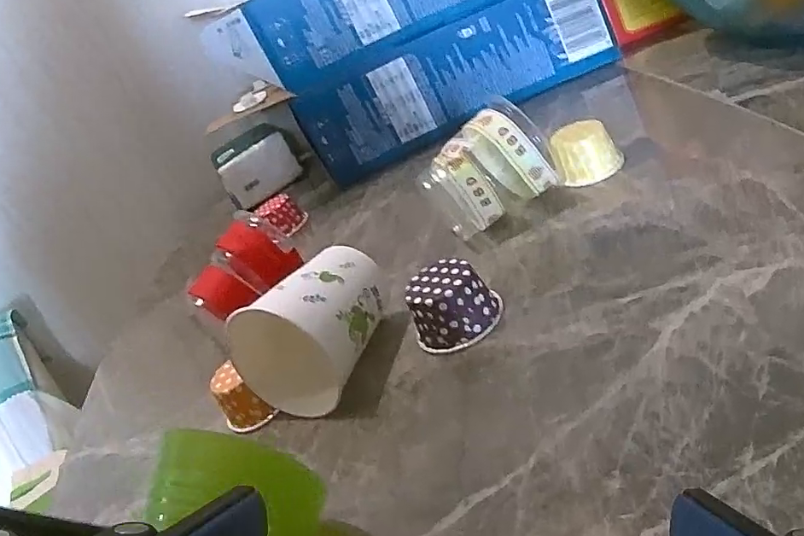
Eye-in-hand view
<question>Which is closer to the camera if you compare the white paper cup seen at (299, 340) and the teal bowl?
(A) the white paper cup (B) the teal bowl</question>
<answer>(A) the white paper cup</answer>
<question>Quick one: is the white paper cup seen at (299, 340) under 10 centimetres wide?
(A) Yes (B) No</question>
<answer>(A) Yes</answer>
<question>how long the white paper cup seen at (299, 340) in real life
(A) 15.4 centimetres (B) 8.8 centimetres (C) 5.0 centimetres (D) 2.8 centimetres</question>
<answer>(B) 8.8 centimetres</answer>
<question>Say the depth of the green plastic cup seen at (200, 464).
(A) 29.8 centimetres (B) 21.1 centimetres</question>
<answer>(B) 21.1 centimetres</answer>
